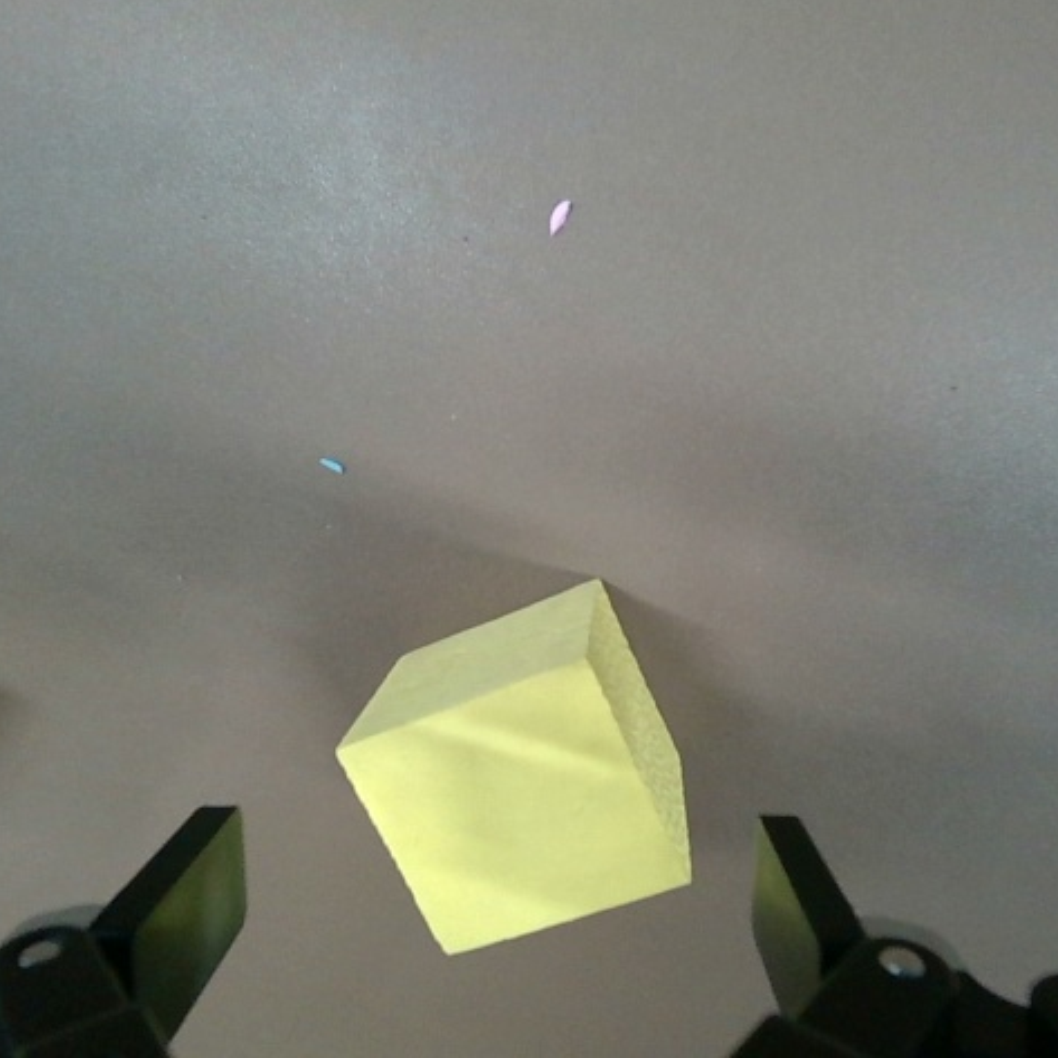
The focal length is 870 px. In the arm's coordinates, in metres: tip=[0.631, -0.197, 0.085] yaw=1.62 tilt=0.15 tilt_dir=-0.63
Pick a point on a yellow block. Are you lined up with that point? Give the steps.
Yellow block: at (511, 757)
Going straight down, the gripper lands at: (522, 777)
Offset right in the picture ≈ -0.003 m
Offset up in the picture ≈ 0.005 m
Picture right, in the arm's axes = (cos(yaw), sin(yaw)) = (cos(1.62), sin(1.62)) = (-0.049, 0.999)
Picture up, in the arm's axes = (-sin(yaw), cos(yaw)) = (-0.999, -0.049)
Move = offset right · picture right + offset up · picture up = -0.003 · (-0.049, 0.999) + 0.005 · (-0.999, -0.049) = (-0.005, -0.003) m
Target = tip + move = (0.631, -0.197) + (-0.005, -0.003) = (0.626, -0.200) m
Length of the move = √((-0.005)² + (-0.003)²) = 0.006 m
Lined up (within 0.02 m)? 0.006 < 0.02, so yes
